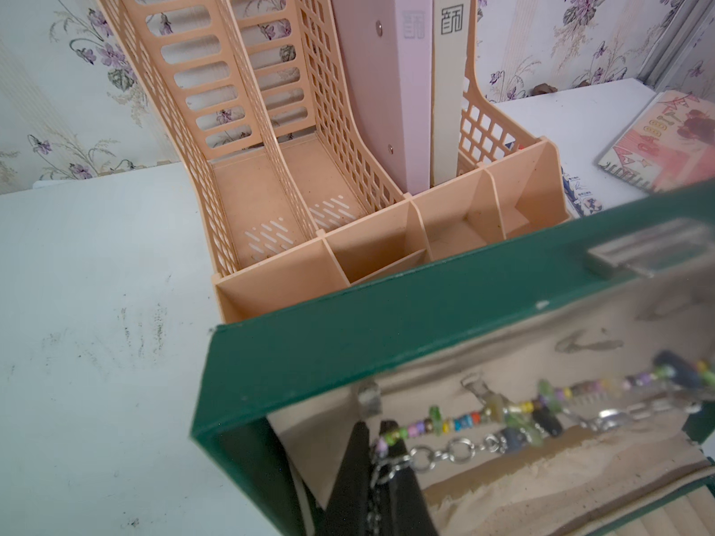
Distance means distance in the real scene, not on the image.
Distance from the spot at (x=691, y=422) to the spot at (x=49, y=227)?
Roughly 62.6 centimetres.

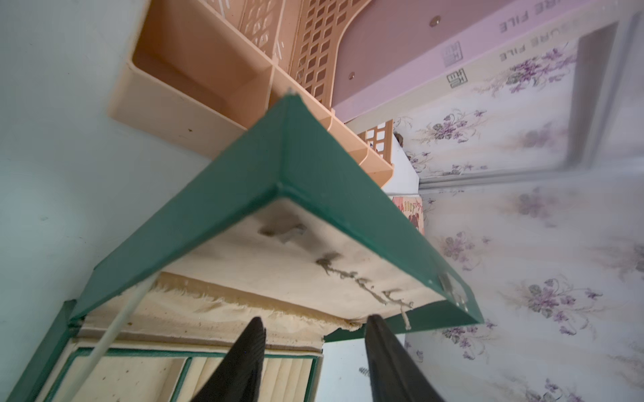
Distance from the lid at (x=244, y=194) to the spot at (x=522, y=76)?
Roughly 63.2 centimetres.

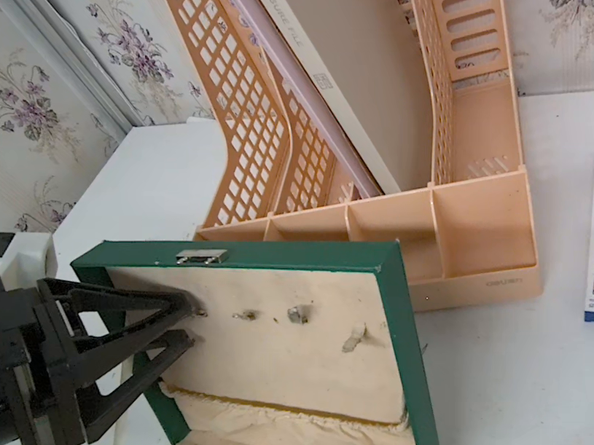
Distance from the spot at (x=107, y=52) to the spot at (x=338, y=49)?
Roughly 61.8 centimetres.

